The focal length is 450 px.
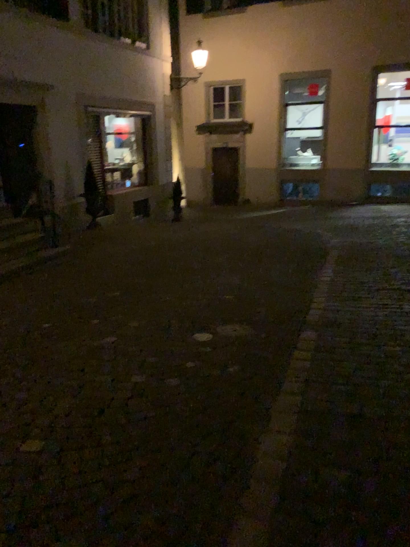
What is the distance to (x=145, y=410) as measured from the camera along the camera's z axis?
2.62 meters

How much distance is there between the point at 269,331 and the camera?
3.91 metres

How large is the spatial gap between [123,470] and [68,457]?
30 cm

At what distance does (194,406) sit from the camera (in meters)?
2.69

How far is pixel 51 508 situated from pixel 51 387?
1.10 m

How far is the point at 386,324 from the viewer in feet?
13.0

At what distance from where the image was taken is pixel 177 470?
2115 millimetres

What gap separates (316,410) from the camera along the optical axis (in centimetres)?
262

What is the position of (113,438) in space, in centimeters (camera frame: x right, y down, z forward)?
(-47, 88, 235)

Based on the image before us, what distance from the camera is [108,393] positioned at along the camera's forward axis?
2.81 meters

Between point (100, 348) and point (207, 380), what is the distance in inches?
38.0

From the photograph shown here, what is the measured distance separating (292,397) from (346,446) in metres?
0.54

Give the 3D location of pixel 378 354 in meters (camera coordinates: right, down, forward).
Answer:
(1.28, 0.64, 3.34)

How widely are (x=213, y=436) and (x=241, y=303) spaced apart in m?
2.32

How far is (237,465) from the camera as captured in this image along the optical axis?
2.16m

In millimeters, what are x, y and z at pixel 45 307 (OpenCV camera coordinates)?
(-1558, 393, 4438)

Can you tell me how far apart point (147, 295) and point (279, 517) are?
3.21 metres

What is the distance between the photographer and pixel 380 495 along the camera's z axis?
1932mm
